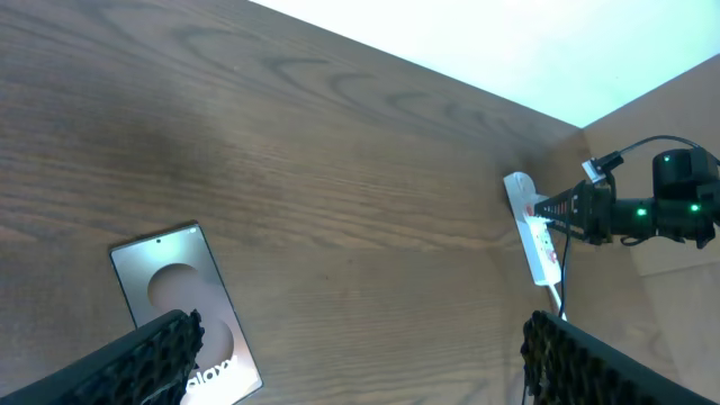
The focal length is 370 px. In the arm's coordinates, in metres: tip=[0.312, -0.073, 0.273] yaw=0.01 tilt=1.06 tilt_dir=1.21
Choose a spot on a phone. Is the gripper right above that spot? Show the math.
Phone: at (163, 262)
Spot straight below the gripper: (179, 373)
Offset right in the picture ≈ -0.034 m
Offset up in the picture ≈ 0.087 m
Picture right, in the arm's axes = (cos(yaw), sin(yaw)) = (cos(0.01), sin(0.01)) = (1.000, 0.010)
Picture up, in the arm's axes = (-sin(yaw), cos(yaw)) = (-0.010, 1.000)
Move = offset right × picture right + offset up × picture up = -0.034 × (1.000, 0.010) + 0.087 × (-0.010, 1.000) = (-0.035, 0.087) m
Target = tip + move = (0.312, -0.073) + (-0.035, 0.087) = (0.277, 0.014) m
Length of the move = √((-0.035)² + 0.087²) = 0.094 m
Lined up (within 0.02 m)? 0.094 ≥ 0.02, so no
